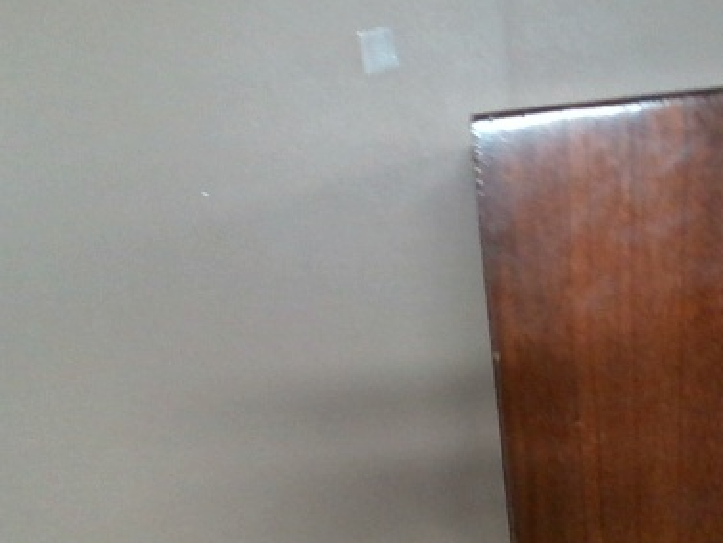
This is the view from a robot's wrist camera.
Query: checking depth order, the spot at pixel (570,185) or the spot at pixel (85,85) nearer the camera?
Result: The spot at pixel (570,185).
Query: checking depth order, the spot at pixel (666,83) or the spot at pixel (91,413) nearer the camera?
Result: The spot at pixel (666,83).
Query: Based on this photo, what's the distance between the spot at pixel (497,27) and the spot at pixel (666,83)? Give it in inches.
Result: Approx. 5.0 inches.
